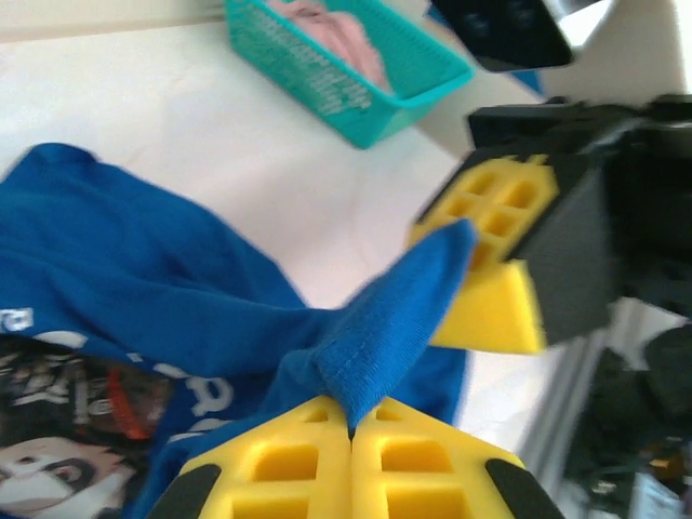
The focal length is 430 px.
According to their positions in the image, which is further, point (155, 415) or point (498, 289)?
point (155, 415)

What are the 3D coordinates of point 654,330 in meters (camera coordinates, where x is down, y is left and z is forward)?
(0.100, -0.430, 0.587)

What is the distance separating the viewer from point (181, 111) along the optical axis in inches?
20.47

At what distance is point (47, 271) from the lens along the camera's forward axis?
28.4cm

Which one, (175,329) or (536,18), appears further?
(175,329)

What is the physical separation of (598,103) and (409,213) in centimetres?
40.9

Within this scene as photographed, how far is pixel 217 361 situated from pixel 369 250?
0.27 metres

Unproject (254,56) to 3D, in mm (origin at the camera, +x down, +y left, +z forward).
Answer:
(-299, 136, 625)

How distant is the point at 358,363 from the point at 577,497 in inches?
16.35

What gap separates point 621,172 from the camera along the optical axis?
12.7 centimetres

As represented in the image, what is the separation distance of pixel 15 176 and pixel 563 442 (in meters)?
0.56

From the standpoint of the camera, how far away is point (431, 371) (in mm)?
153

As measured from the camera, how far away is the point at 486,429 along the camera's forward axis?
15.46 inches

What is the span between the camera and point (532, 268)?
0.380ft

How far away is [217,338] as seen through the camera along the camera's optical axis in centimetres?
25.7

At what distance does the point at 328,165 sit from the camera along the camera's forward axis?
0.56 metres

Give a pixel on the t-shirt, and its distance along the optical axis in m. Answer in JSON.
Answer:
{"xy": [141, 281], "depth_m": 0.289}
